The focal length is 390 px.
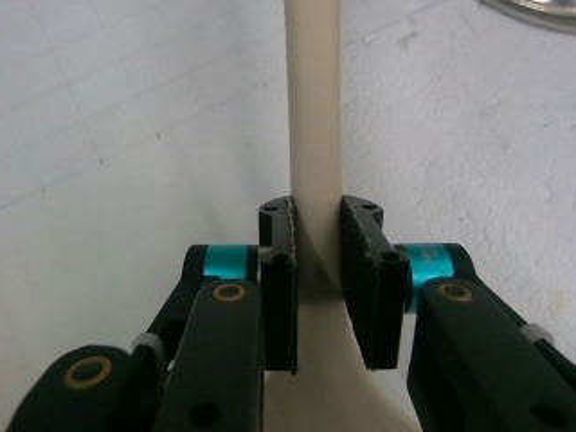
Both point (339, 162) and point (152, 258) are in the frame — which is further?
point (152, 258)

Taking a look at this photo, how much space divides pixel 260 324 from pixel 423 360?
0.099 ft

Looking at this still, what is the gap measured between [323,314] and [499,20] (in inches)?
5.99

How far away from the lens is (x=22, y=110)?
155mm

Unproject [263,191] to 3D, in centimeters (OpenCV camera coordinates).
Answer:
(-0.9, -0.9, 14.7)

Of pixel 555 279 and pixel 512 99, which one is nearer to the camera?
pixel 555 279

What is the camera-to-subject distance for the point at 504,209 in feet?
0.48

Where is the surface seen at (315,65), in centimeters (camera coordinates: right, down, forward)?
(0.7, -4.0, 10.5)

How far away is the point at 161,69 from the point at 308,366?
13.0 centimetres

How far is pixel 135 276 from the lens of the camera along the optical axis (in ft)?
0.45

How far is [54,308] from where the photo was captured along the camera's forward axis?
134mm

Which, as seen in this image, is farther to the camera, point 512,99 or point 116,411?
point 512,99

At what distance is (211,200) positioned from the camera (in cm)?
14.6

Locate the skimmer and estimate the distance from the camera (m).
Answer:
(314, 108), 0.108 m

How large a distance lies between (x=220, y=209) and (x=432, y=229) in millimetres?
79

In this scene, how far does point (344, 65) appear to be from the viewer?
0.538 feet

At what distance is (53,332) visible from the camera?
132mm

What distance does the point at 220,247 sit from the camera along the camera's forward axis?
86 mm
